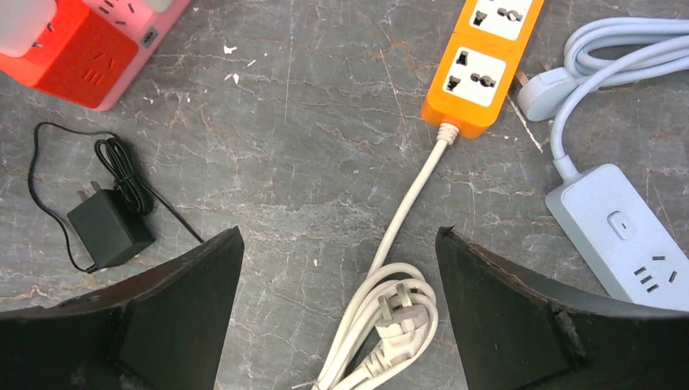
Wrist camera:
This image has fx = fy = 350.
- Left or right of the claw is the black adapter at pixel (115, 236)? Tell me briefly.
- It's left for the black adapter at pixel (115, 236).
- Distance between end-effector fingertips and the white power strip at pixel (634, 257)? Tell me briefly.
- I estimate 20.2 cm.
- In this picture, how far from the camera is the black adapter at pixel (115, 236)? Tell me briefly.
- Around 25.0 cm.
